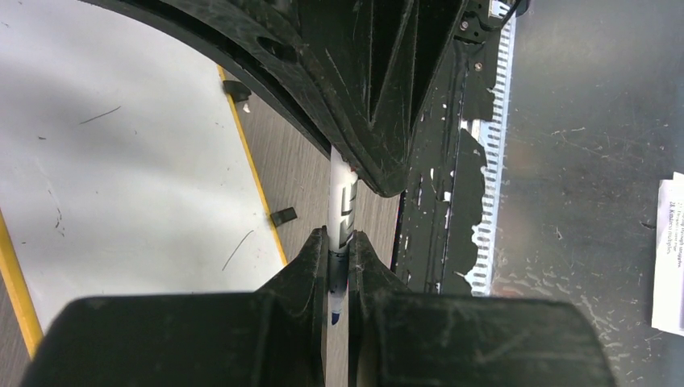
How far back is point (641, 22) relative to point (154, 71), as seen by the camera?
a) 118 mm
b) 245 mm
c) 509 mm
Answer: b
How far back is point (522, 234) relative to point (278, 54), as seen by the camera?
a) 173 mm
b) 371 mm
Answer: b
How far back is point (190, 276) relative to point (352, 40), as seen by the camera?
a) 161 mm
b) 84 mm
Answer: a
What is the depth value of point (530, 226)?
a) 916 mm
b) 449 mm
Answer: b
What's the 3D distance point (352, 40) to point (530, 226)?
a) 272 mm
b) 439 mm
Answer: b
